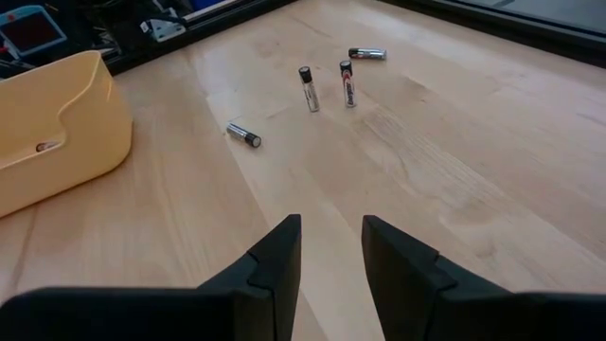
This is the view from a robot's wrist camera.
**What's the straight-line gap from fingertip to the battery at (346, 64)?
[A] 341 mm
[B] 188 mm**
B

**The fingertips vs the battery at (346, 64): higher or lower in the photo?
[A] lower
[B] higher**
A

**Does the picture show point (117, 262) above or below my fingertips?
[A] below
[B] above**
A

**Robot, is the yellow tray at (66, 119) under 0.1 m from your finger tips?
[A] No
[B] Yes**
A

